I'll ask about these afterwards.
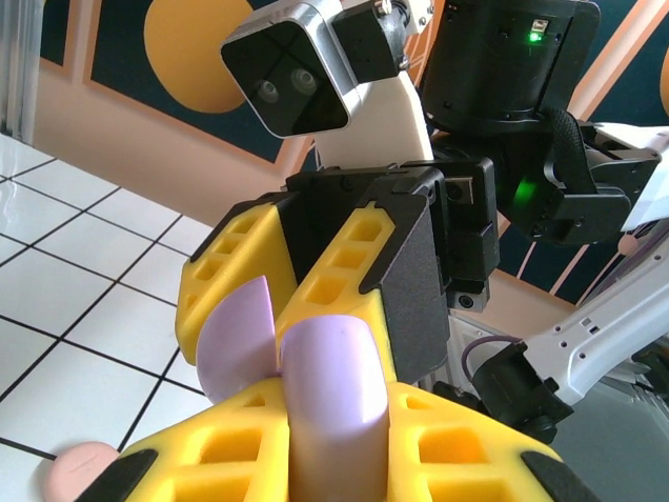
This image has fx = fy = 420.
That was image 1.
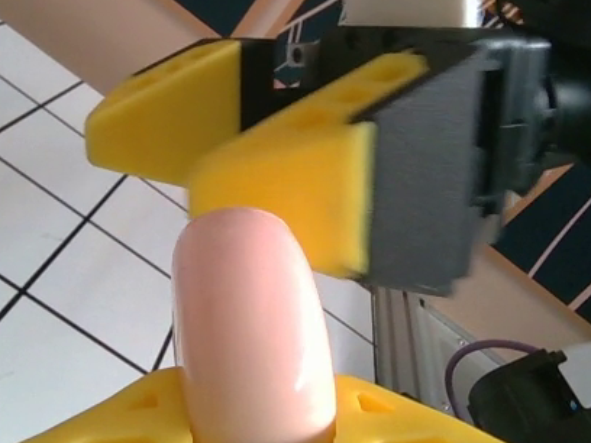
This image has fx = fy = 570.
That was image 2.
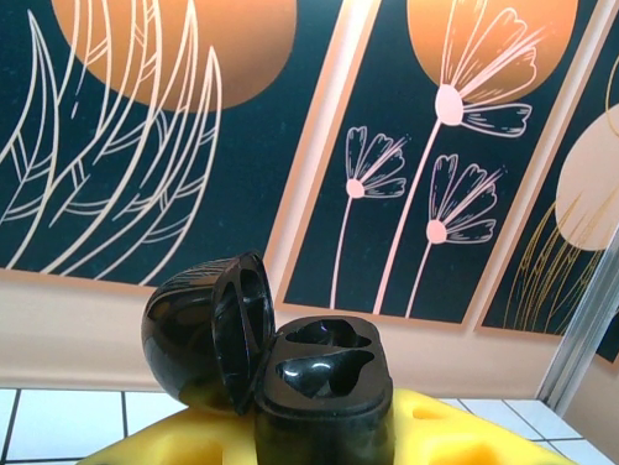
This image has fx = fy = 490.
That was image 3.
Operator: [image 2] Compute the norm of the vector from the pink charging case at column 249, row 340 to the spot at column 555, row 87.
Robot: 0.185 m.
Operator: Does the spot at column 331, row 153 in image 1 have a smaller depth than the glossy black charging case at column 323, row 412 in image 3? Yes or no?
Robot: No.
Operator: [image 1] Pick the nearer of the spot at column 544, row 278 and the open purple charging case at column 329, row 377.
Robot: The open purple charging case at column 329, row 377.
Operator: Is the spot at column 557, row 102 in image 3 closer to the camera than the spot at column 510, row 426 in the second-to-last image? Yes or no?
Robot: No.
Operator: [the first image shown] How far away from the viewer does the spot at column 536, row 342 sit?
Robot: 0.416 m.
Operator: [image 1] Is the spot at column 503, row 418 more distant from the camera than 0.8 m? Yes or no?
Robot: No.
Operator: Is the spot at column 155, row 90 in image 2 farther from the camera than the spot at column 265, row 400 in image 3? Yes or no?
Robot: Yes.
